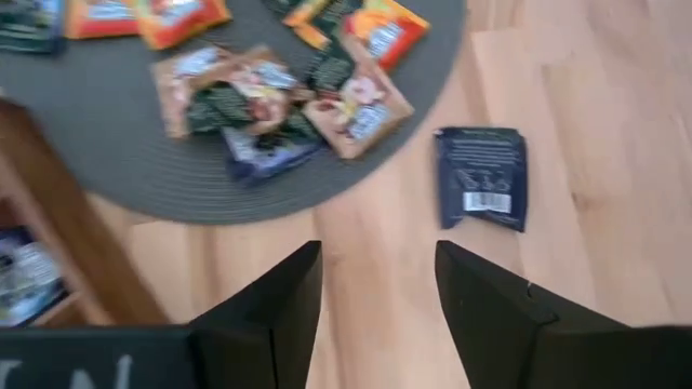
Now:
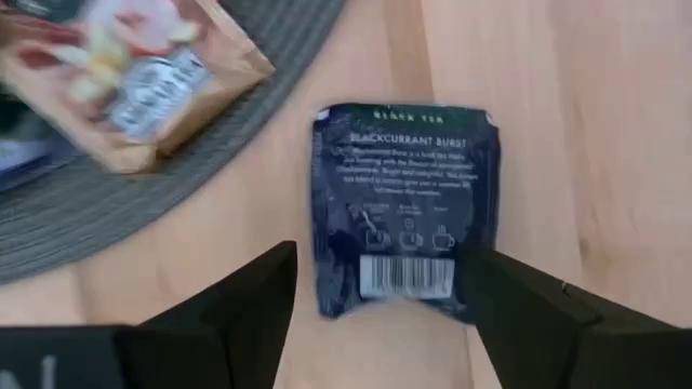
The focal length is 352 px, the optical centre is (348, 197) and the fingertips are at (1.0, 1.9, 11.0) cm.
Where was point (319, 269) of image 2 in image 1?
[443, 200]
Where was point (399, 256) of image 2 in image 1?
[482, 192]
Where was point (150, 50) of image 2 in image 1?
[364, 103]
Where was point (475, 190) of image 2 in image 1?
[516, 165]
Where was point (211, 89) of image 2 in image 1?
[388, 120]
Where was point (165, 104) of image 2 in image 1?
[370, 126]
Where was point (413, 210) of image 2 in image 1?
[487, 172]
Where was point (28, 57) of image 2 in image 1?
[322, 106]
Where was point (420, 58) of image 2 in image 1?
[483, 107]
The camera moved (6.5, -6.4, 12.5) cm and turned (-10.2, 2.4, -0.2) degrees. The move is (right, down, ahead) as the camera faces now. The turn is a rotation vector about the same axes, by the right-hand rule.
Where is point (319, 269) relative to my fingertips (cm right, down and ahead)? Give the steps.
Same point in image 1: (443, 200)
Lens distortion: small
With the camera's turn undone = (443, 200) rotated by (10.2, -2.4, 0.2) degrees = (429, 137)
Disparity in y = 137 - 269 = -132 px
Pixels from centre = 137 - 197 = -60 px
Depth = (focal length * move down - pixels from centre * move ahead) / disparity = (352 * (-6.4) - (-60) * 12.5) / (-132) = (-2252.8 - (-750)) / (-132) = -1502.8 / (-132) = 11.4 cm
Right of the camera = (x - centre x) * depth / focal length = (319 - 348) * 11.4 / 352 = -0.9 cm
Down from the camera = (y - centre y) * depth / focal length = (269 - 197) * 11.4 / 352 = 2.3 cm
Offset = (right, down, depth) - fingertips = (-0.9, 2.3, 11.4) - (1.0, 1.9, 11.0) = (-1.9, 0.4, 0.4) cm
Is that point where the fingertips would close? yes
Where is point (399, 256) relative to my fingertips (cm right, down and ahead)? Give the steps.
Same point in image 1: (482, 192)
Lens distortion: small
With the camera's turn undone = (482, 192) rotated by (10.2, -2.4, 0.2) degrees = (468, 129)
Disparity in y = 129 - 256 = -127 px
Pixels from centre = 129 - 197 = -68 px
Depth = (focal length * move down - pixels from centre * move ahead) / disparity = (352 * (-6.4) - (-68) * 12.5) / (-127) = (-2252.8 - (-850)) / (-127) = -1402.8 / (-127) = 11.0 cm
Right of the camera = (x - centre x) * depth / focal length = (399 - 348) * 11.0 / 352 = 1.6 cm
Down from the camera = (y - centre y) * depth / focal length = (256 - 197) * 11.0 / 352 = 1.8 cm
Offset = (right, down, depth) - fingertips = (1.6, 1.8, 11.0) - (1.0, 1.9, 11.0) = (0.6, -0.1, 0.0) cm
Is that point where the fingertips would close? yes
